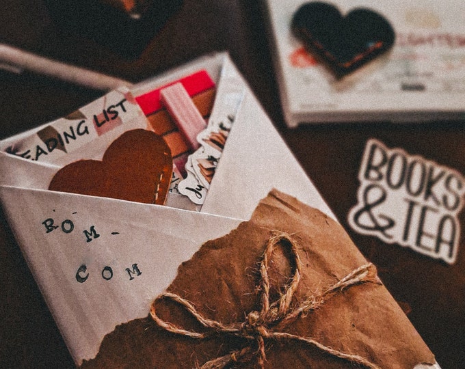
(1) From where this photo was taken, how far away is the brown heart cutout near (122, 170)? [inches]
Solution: 8.4 in
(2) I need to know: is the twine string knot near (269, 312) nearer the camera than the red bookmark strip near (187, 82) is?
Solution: Yes
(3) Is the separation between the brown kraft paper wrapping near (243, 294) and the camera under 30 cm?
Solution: Yes
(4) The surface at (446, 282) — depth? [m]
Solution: 0.263 m
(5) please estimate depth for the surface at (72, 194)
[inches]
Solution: 8.0 in
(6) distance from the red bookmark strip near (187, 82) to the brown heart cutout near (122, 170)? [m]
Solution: 0.063 m
